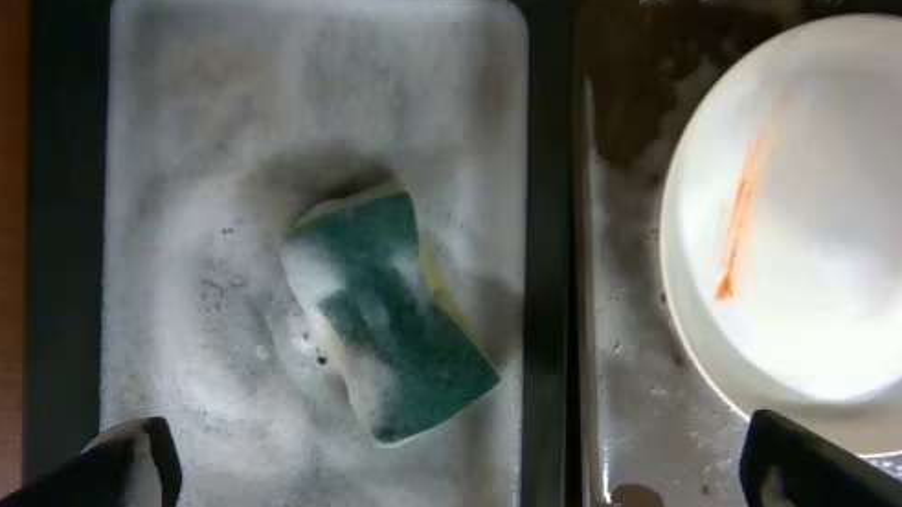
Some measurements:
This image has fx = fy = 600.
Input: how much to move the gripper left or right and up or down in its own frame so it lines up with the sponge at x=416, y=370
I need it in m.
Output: It's 0.02 meters left and 0.07 meters down in the gripper's frame.
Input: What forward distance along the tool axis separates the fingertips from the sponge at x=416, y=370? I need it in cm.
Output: About 11 centimeters.
